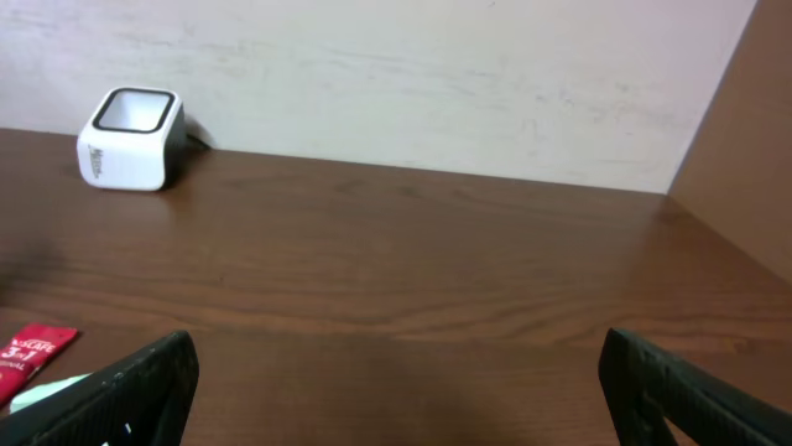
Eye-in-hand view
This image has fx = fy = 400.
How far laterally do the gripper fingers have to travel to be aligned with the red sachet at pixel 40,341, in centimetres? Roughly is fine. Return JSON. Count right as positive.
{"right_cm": -24}

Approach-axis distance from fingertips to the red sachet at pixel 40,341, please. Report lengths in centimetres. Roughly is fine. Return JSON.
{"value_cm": 14}

